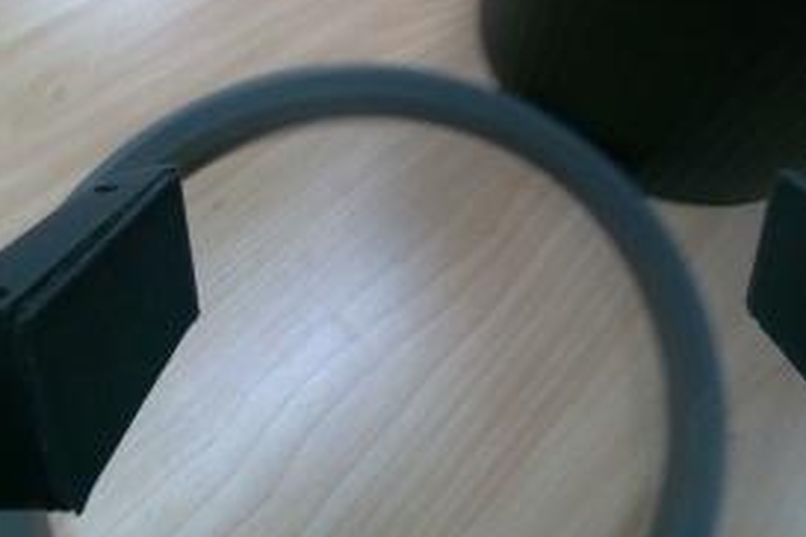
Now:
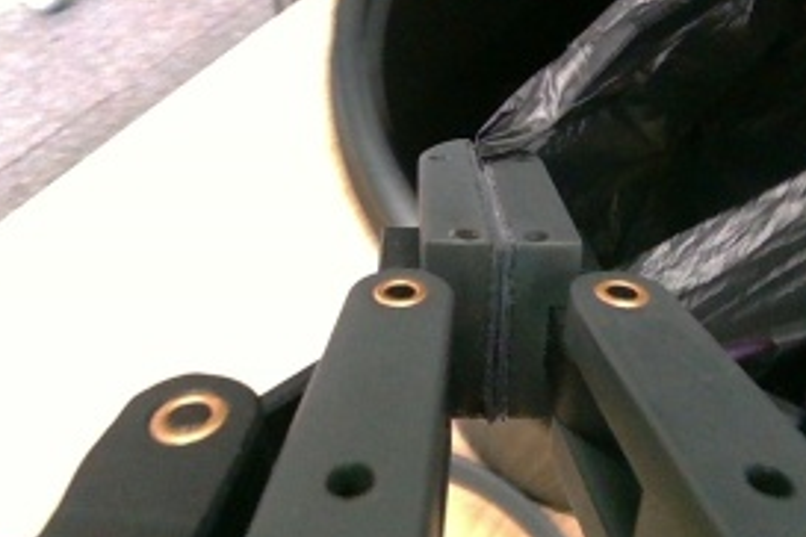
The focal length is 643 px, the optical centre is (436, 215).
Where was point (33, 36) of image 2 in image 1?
out of view
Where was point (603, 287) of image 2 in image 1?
on the gripper
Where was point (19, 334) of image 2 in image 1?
out of view
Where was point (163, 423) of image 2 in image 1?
on the gripper
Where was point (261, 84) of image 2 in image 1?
out of view
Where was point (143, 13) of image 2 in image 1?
out of view
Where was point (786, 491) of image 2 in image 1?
on the gripper
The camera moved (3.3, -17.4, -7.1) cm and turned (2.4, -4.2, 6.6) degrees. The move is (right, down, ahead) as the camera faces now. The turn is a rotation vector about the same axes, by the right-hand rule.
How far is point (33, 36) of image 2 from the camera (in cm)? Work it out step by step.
Same point in image 1: out of view, so can't triangulate
Estimated depth ≈ 141.8 cm
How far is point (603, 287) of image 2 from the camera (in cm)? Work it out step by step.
Same point in image 1: it moves with the camera, so can't triangulate
Estimated depth ≈ 8.2 cm
